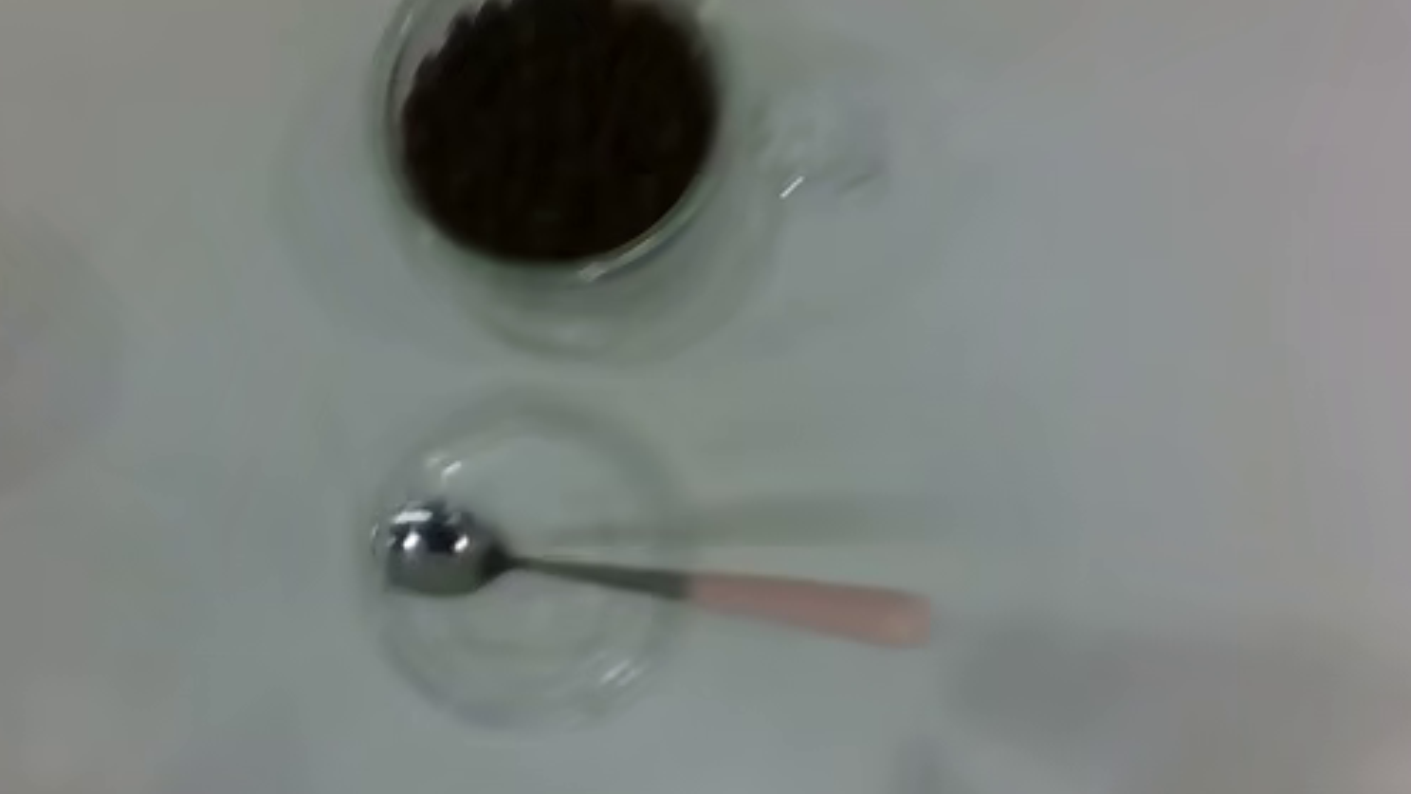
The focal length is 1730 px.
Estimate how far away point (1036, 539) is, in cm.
44.7
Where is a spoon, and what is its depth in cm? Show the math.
Position in the image: (630, 576)
Edges: (376, 542), (923, 598)
Size in the image = sqrt((923 - 376)^2 + (598 - 542)^2) = 550 px
Real size ≈ 14.7 cm
Distance = focal length * real size / size in the image = 1730 * 14.7 / 550 = 46.2 cm
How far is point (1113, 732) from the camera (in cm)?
43.7
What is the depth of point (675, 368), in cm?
46.9
